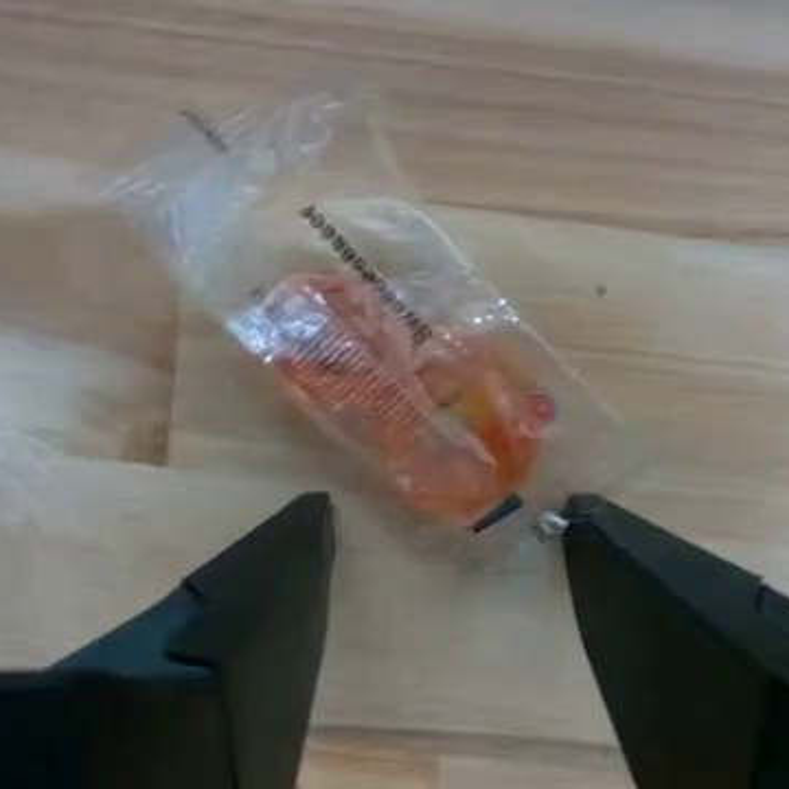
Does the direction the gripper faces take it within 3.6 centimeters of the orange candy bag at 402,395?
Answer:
yes
